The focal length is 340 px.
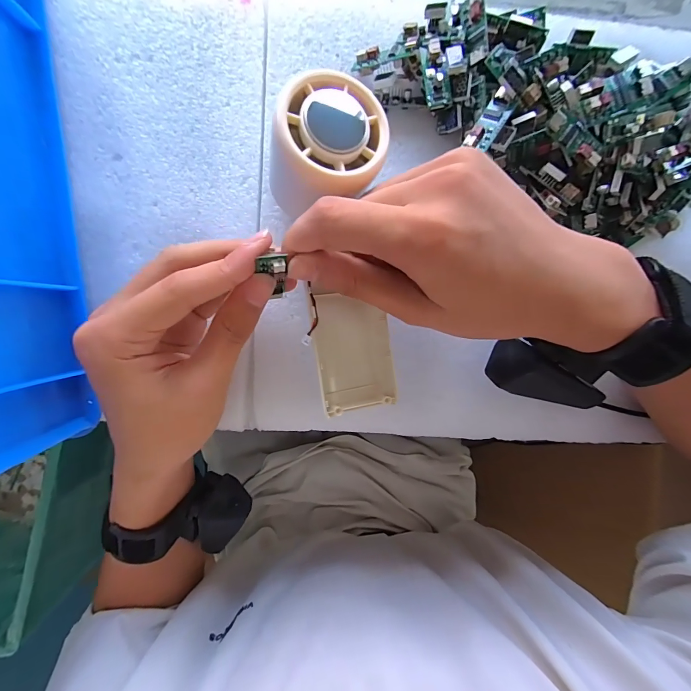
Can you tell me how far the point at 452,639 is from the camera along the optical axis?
203 mm

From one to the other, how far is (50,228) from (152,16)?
13.7 cm

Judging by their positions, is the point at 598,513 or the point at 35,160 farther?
the point at 598,513

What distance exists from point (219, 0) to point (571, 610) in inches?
17.00

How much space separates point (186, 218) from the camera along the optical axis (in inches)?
8.22

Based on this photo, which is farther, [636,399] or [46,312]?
[636,399]

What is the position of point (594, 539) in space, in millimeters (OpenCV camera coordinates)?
(315, 245, 437)

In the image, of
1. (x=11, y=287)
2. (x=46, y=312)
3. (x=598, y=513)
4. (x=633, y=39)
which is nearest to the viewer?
(x=11, y=287)

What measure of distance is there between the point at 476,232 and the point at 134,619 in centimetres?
32.1

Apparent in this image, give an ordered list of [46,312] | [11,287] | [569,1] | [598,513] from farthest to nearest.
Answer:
[598,513] → [569,1] → [46,312] → [11,287]

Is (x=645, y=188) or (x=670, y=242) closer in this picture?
(x=645, y=188)

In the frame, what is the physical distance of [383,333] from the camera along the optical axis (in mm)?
189

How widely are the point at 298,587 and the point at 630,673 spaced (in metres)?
0.196

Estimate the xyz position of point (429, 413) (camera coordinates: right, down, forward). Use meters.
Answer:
(0.057, 0.047, 0.235)

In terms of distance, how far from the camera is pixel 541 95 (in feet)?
0.624

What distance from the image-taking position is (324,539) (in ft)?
1.051

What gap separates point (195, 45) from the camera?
200 mm

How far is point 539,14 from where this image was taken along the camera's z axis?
7.74 inches

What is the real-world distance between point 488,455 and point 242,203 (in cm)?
49.7

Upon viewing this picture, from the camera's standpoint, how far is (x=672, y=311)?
14.9cm

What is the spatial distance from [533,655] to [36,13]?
46.3 centimetres

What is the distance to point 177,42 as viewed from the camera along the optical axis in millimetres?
199

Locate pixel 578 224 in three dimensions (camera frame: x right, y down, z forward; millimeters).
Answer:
(143, -74, 209)
